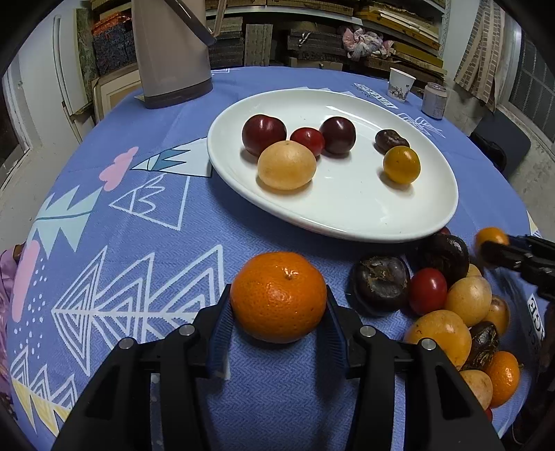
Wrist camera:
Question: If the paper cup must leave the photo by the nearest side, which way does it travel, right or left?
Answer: right

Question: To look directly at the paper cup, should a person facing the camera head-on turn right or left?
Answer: left

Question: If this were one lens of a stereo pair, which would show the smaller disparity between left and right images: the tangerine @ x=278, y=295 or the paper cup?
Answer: the paper cup

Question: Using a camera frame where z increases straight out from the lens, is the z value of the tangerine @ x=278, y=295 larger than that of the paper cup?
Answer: no

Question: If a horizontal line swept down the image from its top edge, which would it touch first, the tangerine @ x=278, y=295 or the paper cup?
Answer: the paper cup

